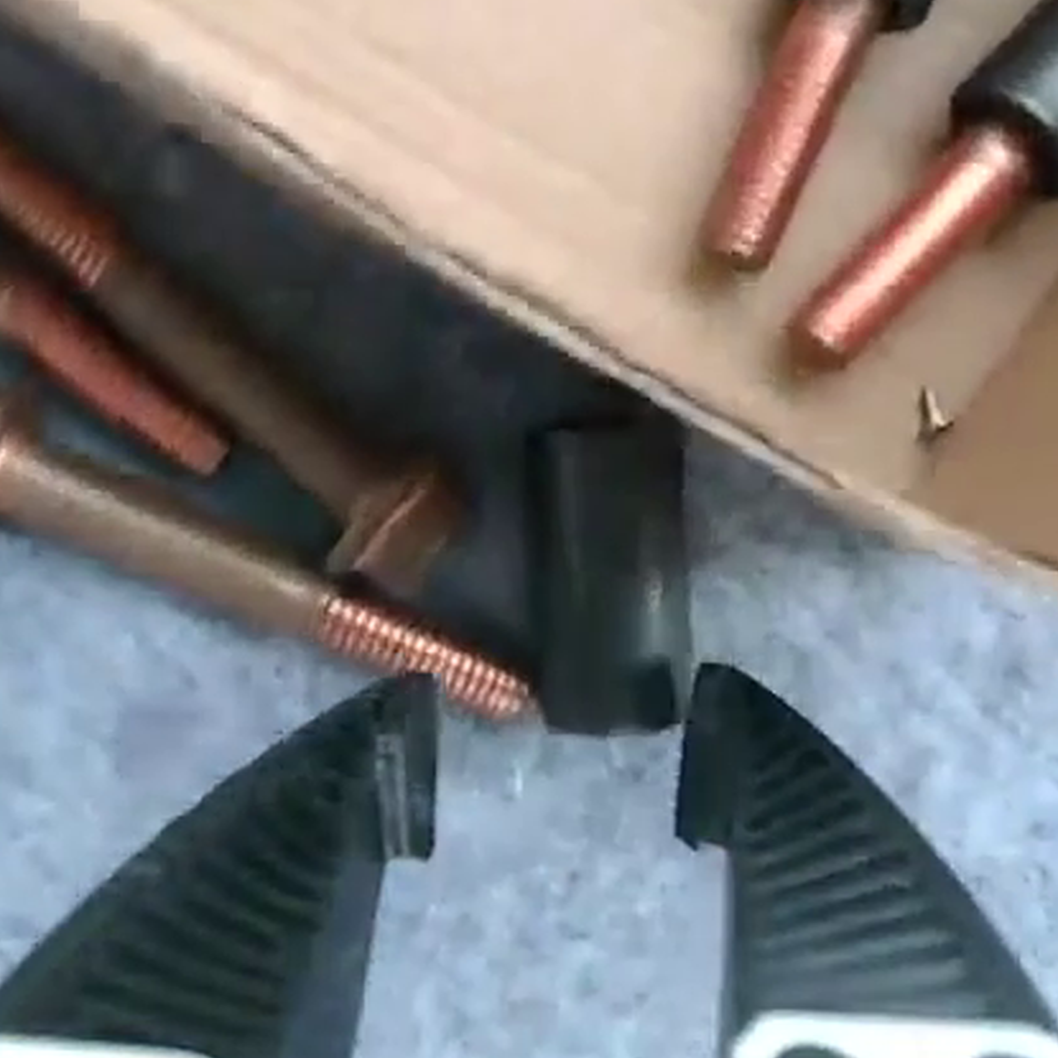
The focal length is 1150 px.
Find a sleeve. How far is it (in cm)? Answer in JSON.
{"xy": [610, 579], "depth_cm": 12.6}
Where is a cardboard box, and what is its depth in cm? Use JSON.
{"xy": [317, 54], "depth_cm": 13.3}
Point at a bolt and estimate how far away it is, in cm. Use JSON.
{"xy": [161, 529], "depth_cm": 13.0}
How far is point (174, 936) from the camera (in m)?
0.086
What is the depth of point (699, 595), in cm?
14.1
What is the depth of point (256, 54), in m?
0.133
